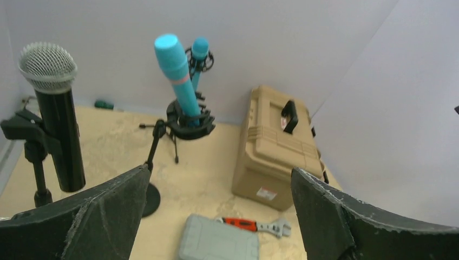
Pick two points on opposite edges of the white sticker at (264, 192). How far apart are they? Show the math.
Actual size ≈ 5.6 cm
Edges: (258, 190), (274, 197)
Size in the image = √((274 - 258)² + (197 - 190)²) = 17 px
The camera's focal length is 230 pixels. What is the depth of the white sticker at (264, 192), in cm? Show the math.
Distance from the camera = focal length × actual size / size in the image = 230 × 5.6 / 17 = 75.8 cm
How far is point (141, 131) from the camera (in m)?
0.801
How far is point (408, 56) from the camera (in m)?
0.832
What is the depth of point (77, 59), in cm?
70.7
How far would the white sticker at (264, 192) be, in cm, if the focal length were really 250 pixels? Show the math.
Distance from the camera = focal length × actual size / size in the image = 250 × 5.6 / 17 = 82.4 cm
